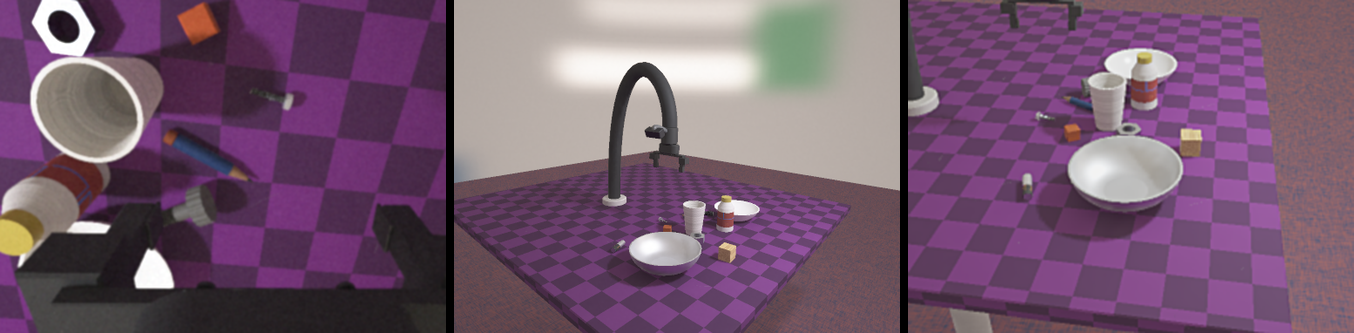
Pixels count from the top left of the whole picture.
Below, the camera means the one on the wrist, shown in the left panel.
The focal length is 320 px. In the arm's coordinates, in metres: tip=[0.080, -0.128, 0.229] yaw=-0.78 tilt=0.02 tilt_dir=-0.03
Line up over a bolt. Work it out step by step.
Bolt: at (275, 97)
Where the gripper would land: (259, 106)
Offset right in the picture ≈ 0.014 m
Offset up in the picture ≈ 0.010 m
Picture right, in the arm's axes = (cos(yaw), sin(yaw)) = (cos(-0.78), sin(-0.78)) = (0.711, -0.703)
Picture up, in the arm's axes = (-sin(yaw), cos(yaw)) = (0.703, 0.711)
Move = offset right · picture right + offset up · picture up = 0.014 · (0.711, -0.703) + 0.010 · (0.703, 0.711) = (0.017, -0.003) m
Goal = tip + move = (0.080, -0.128) + (0.017, -0.003) = (0.097, -0.131) m
Length of the move = √(0.017² + (-0.003)²) = 0.017 m
Already lined up (within 0.02 m)? 0.017 < 0.02, so yes
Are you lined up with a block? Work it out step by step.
Block: at (199, 23)
Where the gripper would land: (259, 106)
Offset right in the picture ≈ -0.046 m
Offset up in the picture ≈ 0.068 m
Picture right, in the arm's axes = (cos(yaw), sin(yaw)) = (cos(-0.78), sin(-0.78)) = (0.711, -0.703)
Picture up, in the arm's axes = (-sin(yaw), cos(yaw)) = (0.703, 0.711)
Move = offset right · picture right + offset up · picture up = -0.046 · (0.711, -0.703) + 0.068 · (0.703, 0.711) = (0.015, 0.081) m
Goal = tip + move = (0.080, -0.128) + (0.015, 0.081) = (0.095, -0.047) m
Length of the move = √(0.015² + 0.081²) = 0.082 m
Lined up (within 0.02 m)? 0.082 ≥ 0.02, so no
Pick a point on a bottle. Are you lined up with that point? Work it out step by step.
Bottle: at (47, 203)
Where the gripper would land: (259, 106)
Offset right in the picture ≈ -0.155 m
Offset up in the picture ≈ -0.054 m
Picture right, in the arm's axes = (cos(yaw), sin(yaw)) = (cos(-0.78), sin(-0.78)) = (0.711, -0.703)
Picture up, in the arm's axes = (-sin(yaw), cos(yaw)) = (0.703, 0.711)
Move = offset right · picture right + offset up · picture up = -0.155 · (0.711, -0.703) + (-0.054) · (0.703, 0.711) = (-0.148, 0.071) m
Goal = tip + move = (0.080, -0.128) + (-0.148, 0.071) = (-0.068, -0.057) m
Length of the move = √((-0.148)² + 0.071²) = 0.164 m
Lined up (within 0.02 m)? 0.164 ≥ 0.02, so no
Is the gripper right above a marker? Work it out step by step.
Marker: at (203, 155)
Where the gripper would land: (259, 106)
Offset right in the picture ≈ -0.050 m
Offset up in the picture ≈ -0.044 m
Picture right, in the arm's axes = (cos(yaw), sin(yaw)) = (cos(-0.78), sin(-0.78)) = (0.711, -0.703)
Picture up, in the arm's axes = (-sin(yaw), cos(yaw)) = (0.703, 0.711)
Move = offset right · picture right + offset up · picture up = -0.050 · (0.711, -0.703) + (-0.044) · (0.703, 0.711) = (-0.066, 0.004) m
Goal = tip + move = (0.080, -0.128) + (-0.066, 0.004) = (0.014, -0.124) m
Length of the move = √((-0.066)² + 0.004²) = 0.066 m
Lined up (within 0.02 m)? 0.066 ≥ 0.02, so no
